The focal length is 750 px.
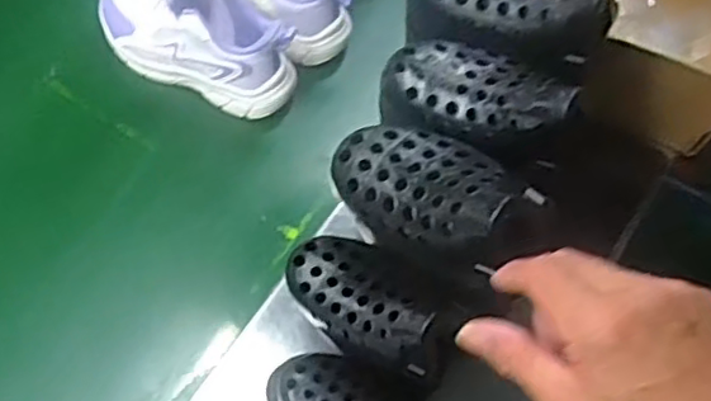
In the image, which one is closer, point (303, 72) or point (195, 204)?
point (195, 204)

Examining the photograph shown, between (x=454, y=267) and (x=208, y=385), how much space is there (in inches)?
9.13

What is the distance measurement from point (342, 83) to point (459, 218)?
15.36 inches

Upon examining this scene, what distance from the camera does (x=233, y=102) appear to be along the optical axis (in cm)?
76.5

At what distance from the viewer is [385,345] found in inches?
19.50

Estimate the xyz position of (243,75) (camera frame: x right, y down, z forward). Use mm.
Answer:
(-113, -122, 740)

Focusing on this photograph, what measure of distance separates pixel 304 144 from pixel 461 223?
0.329 meters

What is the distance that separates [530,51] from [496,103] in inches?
3.48

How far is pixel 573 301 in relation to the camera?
1.243 ft

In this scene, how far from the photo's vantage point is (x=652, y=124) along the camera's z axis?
0.751 metres

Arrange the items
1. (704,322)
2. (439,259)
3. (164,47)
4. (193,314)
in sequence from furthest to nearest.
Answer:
(164,47) → (193,314) → (439,259) → (704,322)

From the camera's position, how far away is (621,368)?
358mm

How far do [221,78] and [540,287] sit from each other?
0.457 m

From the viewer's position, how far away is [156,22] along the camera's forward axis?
2.467 ft

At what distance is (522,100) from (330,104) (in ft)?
0.980

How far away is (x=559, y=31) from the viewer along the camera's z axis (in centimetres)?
59.8

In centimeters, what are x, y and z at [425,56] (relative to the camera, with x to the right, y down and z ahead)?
(4.8, -10.5, 58.5)

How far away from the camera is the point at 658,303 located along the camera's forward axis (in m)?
0.376

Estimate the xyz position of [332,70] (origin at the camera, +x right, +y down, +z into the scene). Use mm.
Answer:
(-30, -140, 836)

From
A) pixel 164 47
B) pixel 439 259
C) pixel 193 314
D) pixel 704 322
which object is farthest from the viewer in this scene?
pixel 164 47

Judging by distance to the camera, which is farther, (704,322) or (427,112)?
(427,112)

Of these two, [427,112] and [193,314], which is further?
[193,314]

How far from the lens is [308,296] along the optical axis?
528mm
